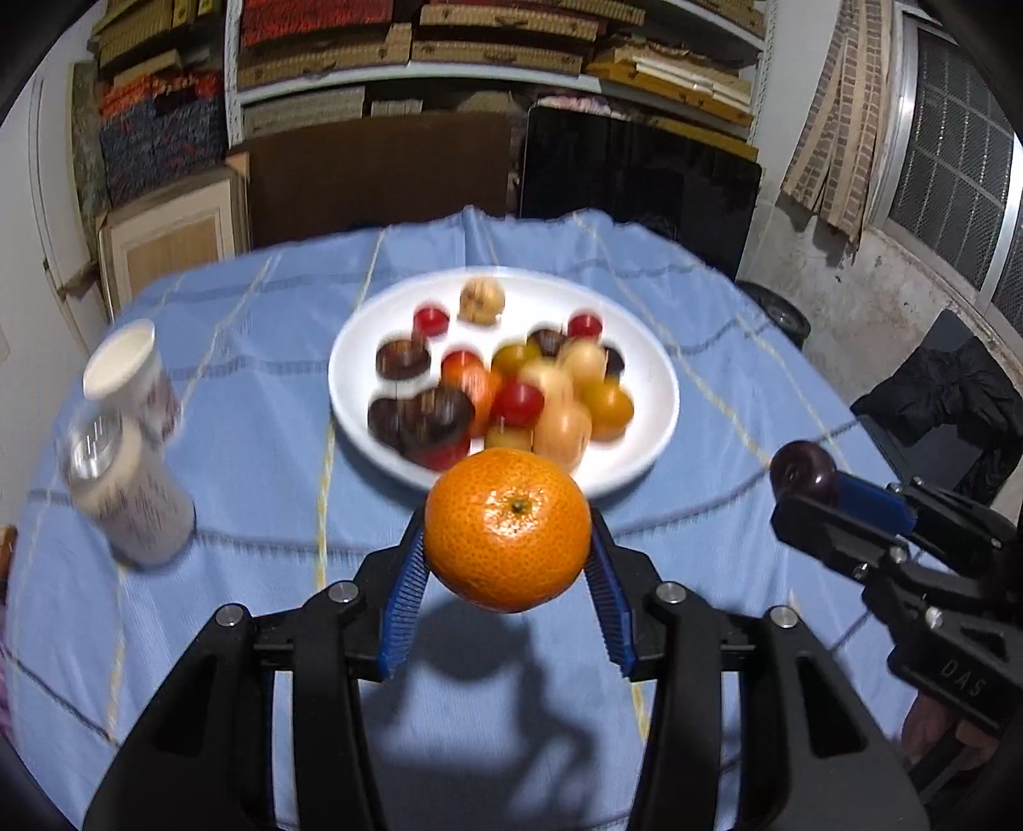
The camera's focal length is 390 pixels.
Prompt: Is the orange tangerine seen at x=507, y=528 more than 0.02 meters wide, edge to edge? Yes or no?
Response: yes

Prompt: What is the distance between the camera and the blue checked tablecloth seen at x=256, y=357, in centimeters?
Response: 30.1 centimeters

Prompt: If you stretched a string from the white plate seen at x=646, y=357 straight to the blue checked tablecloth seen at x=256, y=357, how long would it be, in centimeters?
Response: 34.2 centimeters

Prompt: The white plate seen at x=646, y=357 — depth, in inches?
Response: 12.2 inches

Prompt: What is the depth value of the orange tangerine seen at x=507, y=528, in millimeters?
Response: 89 millimeters

